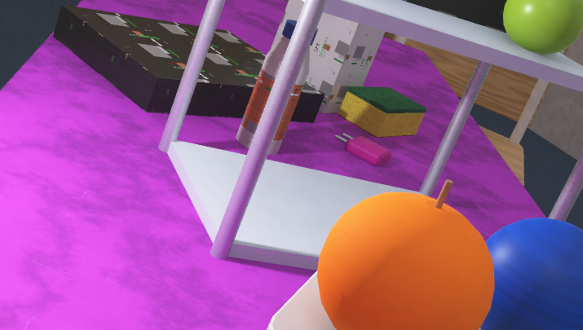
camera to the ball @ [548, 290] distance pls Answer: 32.9 centimetres
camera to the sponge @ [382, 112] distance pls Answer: 104.8 centimetres
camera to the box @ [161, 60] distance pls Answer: 88.9 centimetres
